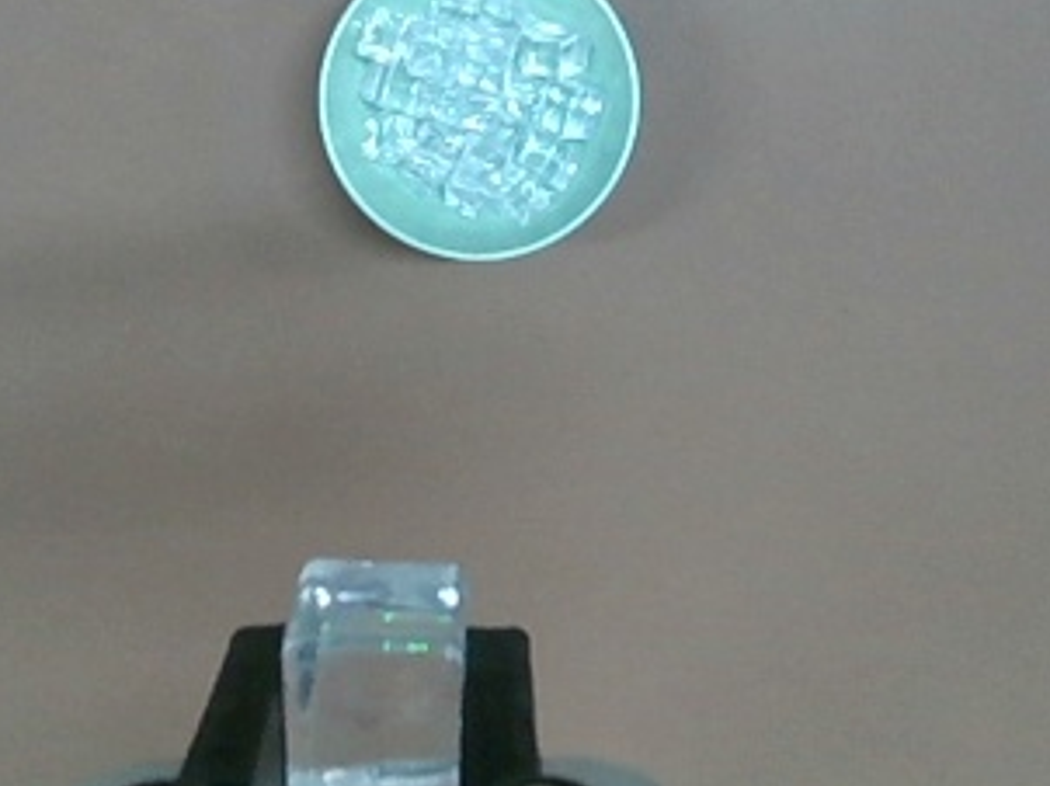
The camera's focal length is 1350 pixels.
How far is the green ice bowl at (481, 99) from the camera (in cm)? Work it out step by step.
Real span: about 13.7 cm
Edge pixels: (318, 100), (641, 100)
Apparent span = 641 - 318 = 323 px
Distance from the camera = focal length * real span / apparent span = 1350 * 13.7 / 323 = 57.3 cm
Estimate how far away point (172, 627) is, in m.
0.65
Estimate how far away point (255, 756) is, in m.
0.13
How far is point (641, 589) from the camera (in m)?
0.65
